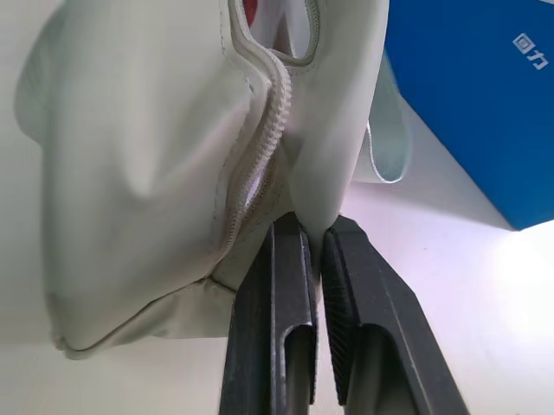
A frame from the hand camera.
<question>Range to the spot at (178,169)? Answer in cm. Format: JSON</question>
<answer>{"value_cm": 8.5}</answer>
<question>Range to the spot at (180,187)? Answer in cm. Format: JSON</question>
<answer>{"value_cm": 8.6}</answer>
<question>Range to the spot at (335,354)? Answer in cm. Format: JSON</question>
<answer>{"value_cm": 6.8}</answer>
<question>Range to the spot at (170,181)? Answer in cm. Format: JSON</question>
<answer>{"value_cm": 8.5}</answer>
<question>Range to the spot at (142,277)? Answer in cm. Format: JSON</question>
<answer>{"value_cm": 9.1}</answer>
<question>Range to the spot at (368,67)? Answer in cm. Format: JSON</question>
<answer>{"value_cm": 8.5}</answer>
